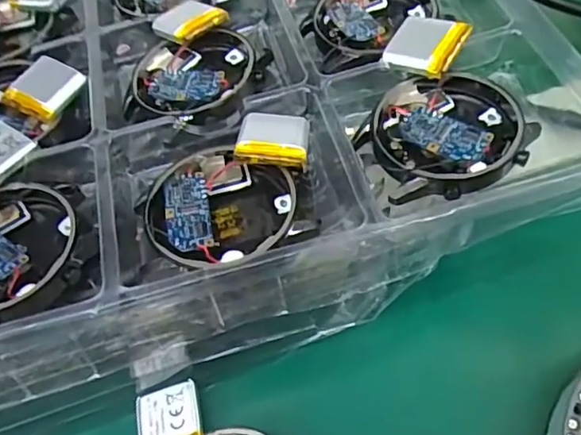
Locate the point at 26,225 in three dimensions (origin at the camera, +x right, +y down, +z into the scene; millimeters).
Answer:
(-83, 2, 171)

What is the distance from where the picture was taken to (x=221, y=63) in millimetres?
207

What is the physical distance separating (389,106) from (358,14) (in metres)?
0.043

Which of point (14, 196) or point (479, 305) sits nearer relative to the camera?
point (14, 196)

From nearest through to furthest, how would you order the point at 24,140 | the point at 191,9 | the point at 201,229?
1. the point at 201,229
2. the point at 24,140
3. the point at 191,9

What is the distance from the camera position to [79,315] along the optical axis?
0.441 ft

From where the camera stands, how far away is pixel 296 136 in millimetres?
167

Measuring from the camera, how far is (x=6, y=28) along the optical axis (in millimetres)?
232

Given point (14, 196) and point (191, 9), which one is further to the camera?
point (191, 9)

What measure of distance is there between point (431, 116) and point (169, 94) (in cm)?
8.9

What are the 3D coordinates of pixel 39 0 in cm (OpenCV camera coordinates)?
(-10.1, -8.7, 22.0)

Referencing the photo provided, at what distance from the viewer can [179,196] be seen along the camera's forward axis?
6.26 inches

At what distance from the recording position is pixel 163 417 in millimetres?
182

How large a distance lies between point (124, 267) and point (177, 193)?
1.07 inches

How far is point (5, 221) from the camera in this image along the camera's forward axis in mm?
167

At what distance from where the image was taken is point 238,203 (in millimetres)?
170

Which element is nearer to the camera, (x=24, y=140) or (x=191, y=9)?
(x=24, y=140)

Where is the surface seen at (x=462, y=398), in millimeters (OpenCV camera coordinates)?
(61, 65, 196)

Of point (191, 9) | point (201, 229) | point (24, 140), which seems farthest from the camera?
point (191, 9)

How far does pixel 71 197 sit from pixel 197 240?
51mm

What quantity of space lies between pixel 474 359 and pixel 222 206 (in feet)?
0.360

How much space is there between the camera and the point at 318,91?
6.86 inches

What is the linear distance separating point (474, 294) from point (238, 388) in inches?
3.78
